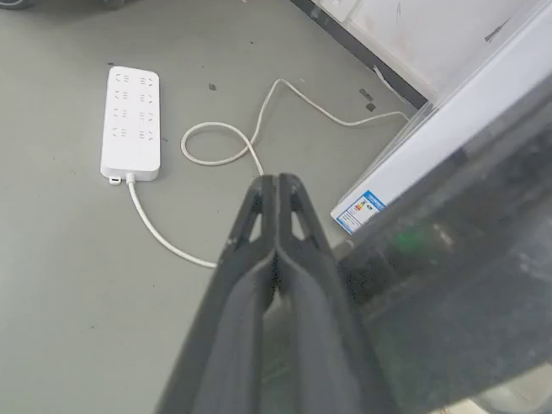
Question: At what distance from the camera does the spot at 197,126 appear?
(A) 131 cm
(B) 82 cm
Answer: B

Question: how far away is the spot at 442,6 from the camera in this shot
(A) 95 cm
(B) 165 cm
Answer: A

Question: What's the z-distance of the spot at 55,342 from the camera?
(A) 28 cm
(B) 56 cm
(C) 14 cm
Answer: B

Question: Which one is more distant from the lens: the spot at 17,50 or the spot at 378,32?
(A) the spot at 17,50
(B) the spot at 378,32
Answer: B

Question: distance from camera to the spot at 432,23?
(A) 385 cm
(B) 99 cm
(C) 195 cm
(D) 50 cm
Answer: B

Question: Give the depth of the spot at 350,66 relative to the camera.
(A) 112 cm
(B) 160 cm
Answer: A

